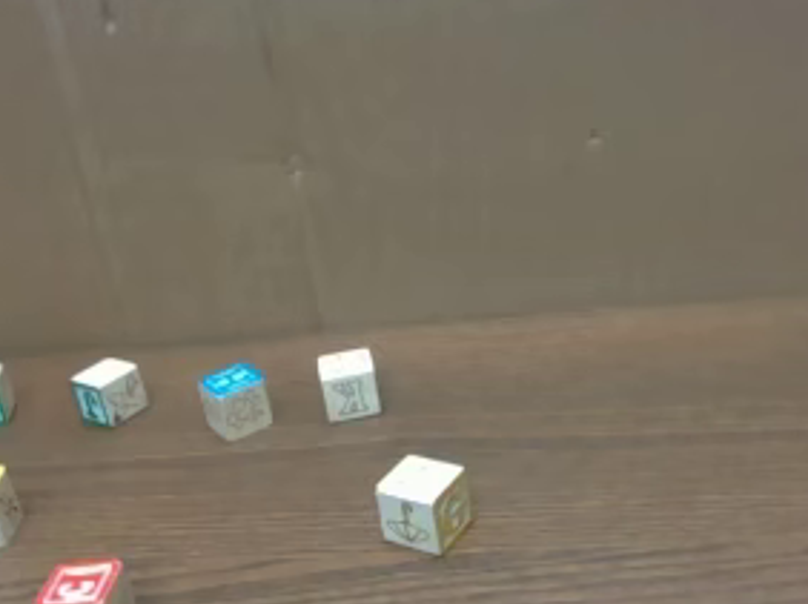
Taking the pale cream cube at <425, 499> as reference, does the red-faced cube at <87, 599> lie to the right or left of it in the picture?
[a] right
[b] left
b

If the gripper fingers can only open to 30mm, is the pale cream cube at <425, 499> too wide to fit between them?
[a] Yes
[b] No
a

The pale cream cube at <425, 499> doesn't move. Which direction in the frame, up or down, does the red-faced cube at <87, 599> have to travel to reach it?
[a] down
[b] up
b

